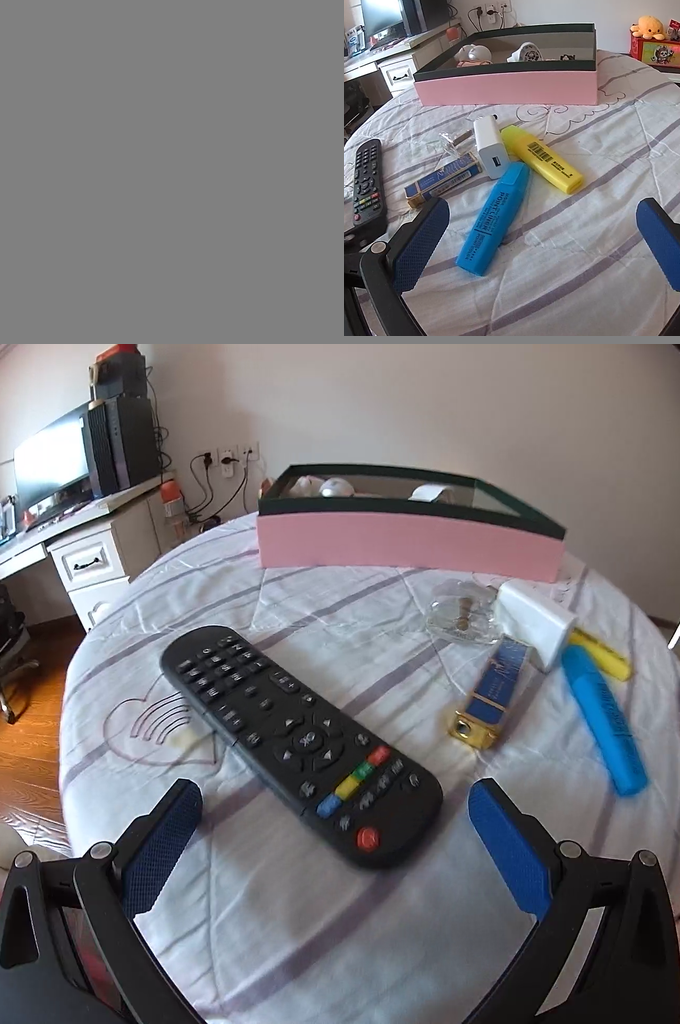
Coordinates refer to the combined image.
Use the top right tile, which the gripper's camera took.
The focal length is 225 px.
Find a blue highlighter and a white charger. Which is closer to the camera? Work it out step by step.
Blue highlighter: pixel (493, 220), depth ≈ 15.3 cm
White charger: pixel (491, 147), depth ≈ 18.7 cm
Depths: 15.3 < 18.7
Answer: blue highlighter
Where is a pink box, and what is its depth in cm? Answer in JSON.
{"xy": [509, 86], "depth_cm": 28.8}
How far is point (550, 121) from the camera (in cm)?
26.0
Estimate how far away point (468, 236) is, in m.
0.145
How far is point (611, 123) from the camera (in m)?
0.241
